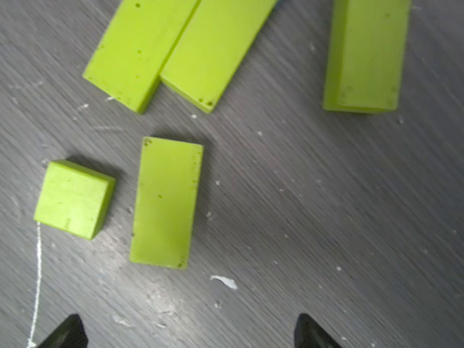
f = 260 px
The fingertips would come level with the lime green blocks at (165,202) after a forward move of 1.8 in.
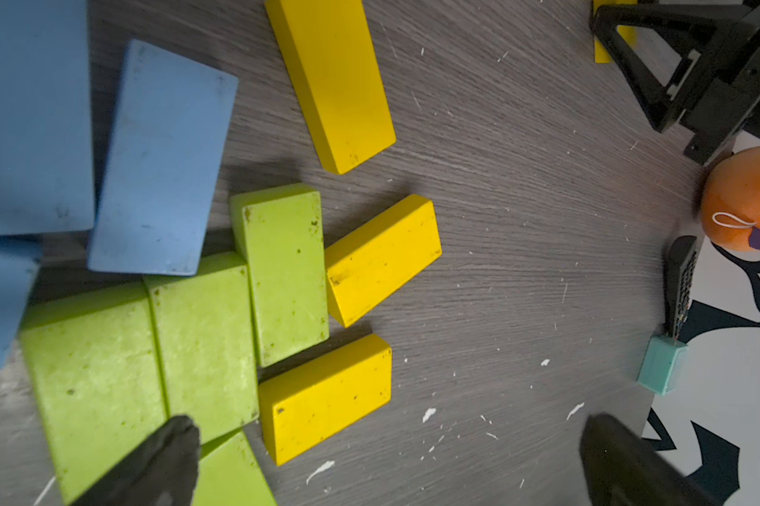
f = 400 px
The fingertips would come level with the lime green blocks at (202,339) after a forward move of 1.6 in.
